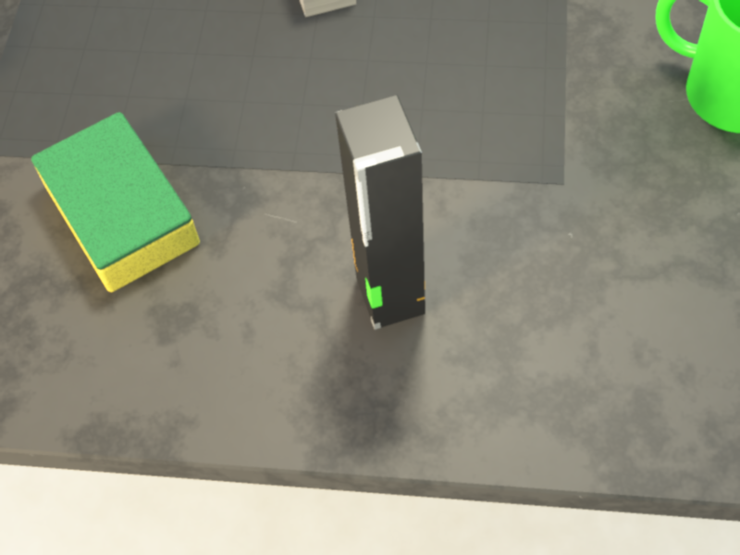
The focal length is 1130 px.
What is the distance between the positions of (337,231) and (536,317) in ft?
0.508

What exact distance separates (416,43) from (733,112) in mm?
246

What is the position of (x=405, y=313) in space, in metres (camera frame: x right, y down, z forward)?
(0.024, 0.024, 0.759)

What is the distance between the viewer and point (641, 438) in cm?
71.7

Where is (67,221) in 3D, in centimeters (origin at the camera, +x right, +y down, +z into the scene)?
(-21.1, -3.9, 78.9)

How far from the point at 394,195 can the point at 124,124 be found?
273mm

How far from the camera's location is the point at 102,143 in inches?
31.93

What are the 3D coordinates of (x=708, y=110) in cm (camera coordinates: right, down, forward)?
(24.8, -12.2, 82.8)

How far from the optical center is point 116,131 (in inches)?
32.12

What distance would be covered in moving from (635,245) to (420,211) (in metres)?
0.203

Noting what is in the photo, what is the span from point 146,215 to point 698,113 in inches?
16.16

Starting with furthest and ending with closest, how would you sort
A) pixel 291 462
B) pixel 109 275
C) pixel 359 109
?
pixel 109 275
pixel 291 462
pixel 359 109

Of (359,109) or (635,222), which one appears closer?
(359,109)

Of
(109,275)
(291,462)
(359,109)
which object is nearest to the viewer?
(359,109)

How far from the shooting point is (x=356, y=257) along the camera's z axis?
74.2 cm

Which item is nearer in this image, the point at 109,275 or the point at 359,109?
the point at 359,109

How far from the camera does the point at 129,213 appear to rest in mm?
780

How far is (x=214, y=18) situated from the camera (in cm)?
91.5

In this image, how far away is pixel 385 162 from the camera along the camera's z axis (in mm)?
607

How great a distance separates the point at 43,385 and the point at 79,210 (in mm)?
122

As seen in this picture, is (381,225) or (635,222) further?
(635,222)

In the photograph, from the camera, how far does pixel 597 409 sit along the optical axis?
72.9 cm

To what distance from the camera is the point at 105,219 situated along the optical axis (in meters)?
0.778
